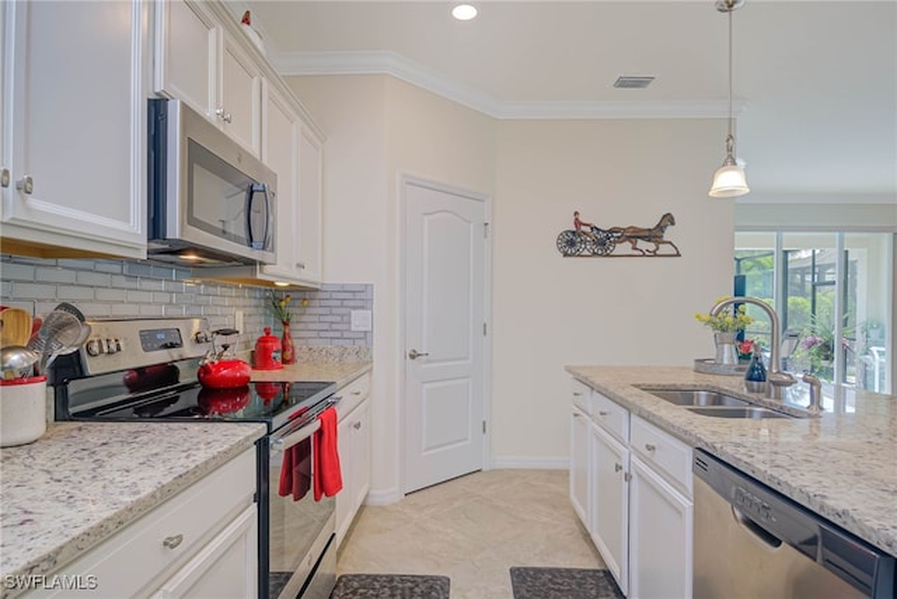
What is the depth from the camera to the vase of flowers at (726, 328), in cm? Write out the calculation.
Edge pixels: (723, 297), (723, 369)
Actual size across the view ~ 35.7 cm
Apparent size = 369 - 297 = 72 px
Focal length ~ 510 px
Depth = focal length * actual size / apparent size = 510 * 35.7 / 72 = 252.9 cm
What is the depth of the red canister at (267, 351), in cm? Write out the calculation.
Edge pixels: (267, 326), (267, 370)
Actual size across the view ~ 23.3 cm
Apparent size = 370 - 326 = 44 px
Depth = focal length * actual size / apparent size = 510 * 23.3 / 44 = 270.1 cm
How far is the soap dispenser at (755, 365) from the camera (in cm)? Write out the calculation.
Edge pixels: (755, 342), (755, 392)
Actual size across the view ~ 19.8 cm
Apparent size = 392 - 342 = 50 px
Depth = focal length * actual size / apparent size = 510 * 19.8 / 50 = 202.0 cm
